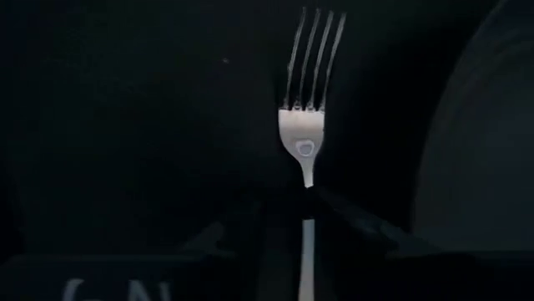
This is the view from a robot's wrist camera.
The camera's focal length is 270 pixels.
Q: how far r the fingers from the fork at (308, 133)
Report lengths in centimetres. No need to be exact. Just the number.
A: 3
